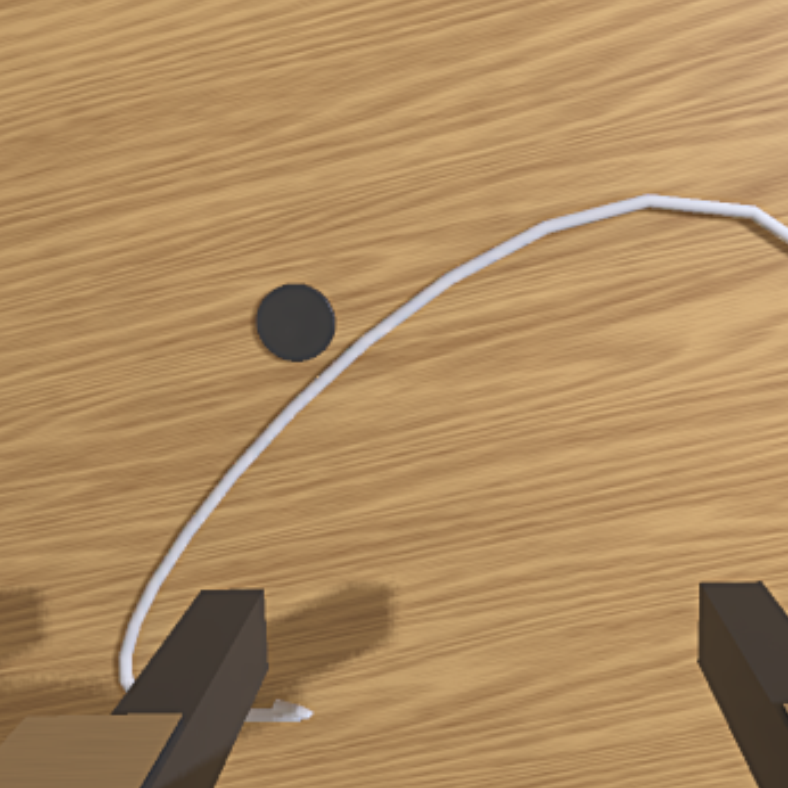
- For the point at (524, 146), what's the left/right correction for the gripper?
- Right 0.012 meters.
- For the coin, what's the left/right correction for the gripper?
- Left 0.052 meters.
- How much further along its pointing direction must the tool tip go to reach the level of the coin?
- 0.075 meters.
